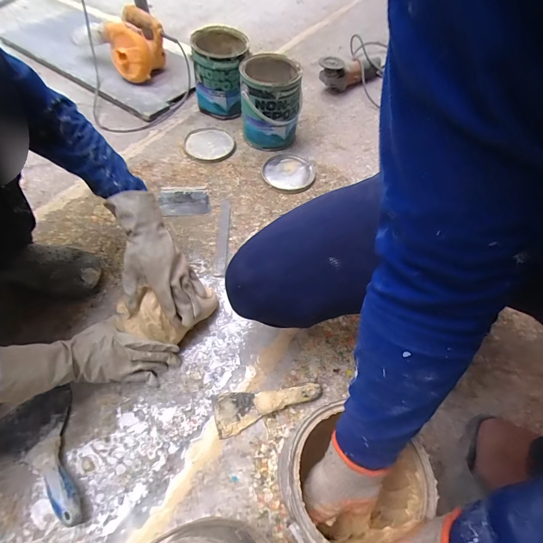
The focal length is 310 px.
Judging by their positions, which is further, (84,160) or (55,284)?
(55,284)

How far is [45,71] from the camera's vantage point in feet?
4.380

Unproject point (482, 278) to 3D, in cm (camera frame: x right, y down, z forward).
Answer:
(14.3, 0.5, 21.2)

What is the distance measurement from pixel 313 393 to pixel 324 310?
8.36 inches

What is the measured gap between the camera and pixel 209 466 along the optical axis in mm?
522

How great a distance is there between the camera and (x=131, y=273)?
584 millimetres

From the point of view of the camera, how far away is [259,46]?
1476 mm

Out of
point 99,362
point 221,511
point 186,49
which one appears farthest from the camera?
point 186,49

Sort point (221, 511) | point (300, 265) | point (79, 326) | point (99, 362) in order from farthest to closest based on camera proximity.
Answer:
1. point (79, 326)
2. point (99, 362)
3. point (221, 511)
4. point (300, 265)

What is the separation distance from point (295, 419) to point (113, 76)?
148.2cm

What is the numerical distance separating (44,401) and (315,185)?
78.8cm

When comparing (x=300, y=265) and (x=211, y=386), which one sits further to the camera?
(x=211, y=386)

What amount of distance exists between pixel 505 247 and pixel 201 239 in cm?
66.7

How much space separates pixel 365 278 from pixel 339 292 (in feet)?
0.125

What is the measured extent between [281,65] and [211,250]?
0.606 m

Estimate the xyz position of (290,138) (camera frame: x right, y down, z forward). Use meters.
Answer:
(0.060, -0.412, 0.974)

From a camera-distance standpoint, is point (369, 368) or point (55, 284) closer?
point (369, 368)

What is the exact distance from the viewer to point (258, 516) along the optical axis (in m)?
0.488

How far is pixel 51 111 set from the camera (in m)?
0.537

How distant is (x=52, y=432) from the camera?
1.779 feet

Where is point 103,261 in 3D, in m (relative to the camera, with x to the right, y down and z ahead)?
(-0.396, -0.022, 0.742)

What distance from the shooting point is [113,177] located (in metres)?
0.571

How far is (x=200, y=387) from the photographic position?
0.588 meters
